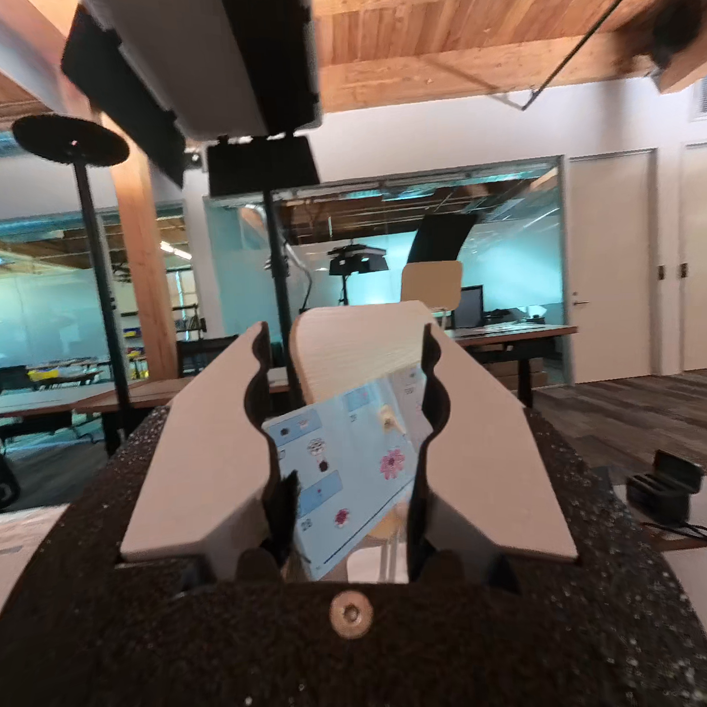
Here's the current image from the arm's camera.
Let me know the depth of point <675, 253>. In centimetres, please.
approximately 396.5 centimetres
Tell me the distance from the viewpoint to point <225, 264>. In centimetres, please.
approximately 396.5 centimetres
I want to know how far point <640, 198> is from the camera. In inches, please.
approximately 155.8 inches
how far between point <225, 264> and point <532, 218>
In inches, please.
approximately 132.5 inches
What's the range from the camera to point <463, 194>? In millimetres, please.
approximately 3974 millimetres
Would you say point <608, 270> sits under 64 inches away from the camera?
no
